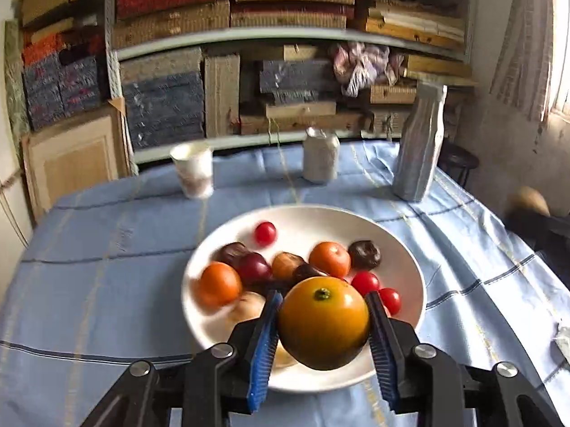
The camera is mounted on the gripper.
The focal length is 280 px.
To slide the silver bottle at (419, 143) toward the paper cup, which way should I push it, left or right, from the camera's view?
Answer:
left
Turning the camera which way, left or right, would fail to move the paper cup toward the centre of the frame?
Answer:
right
If the robot shifts sideways to the camera's right, does it go toward or away from the white plate at (398, 259)?
Answer:
toward
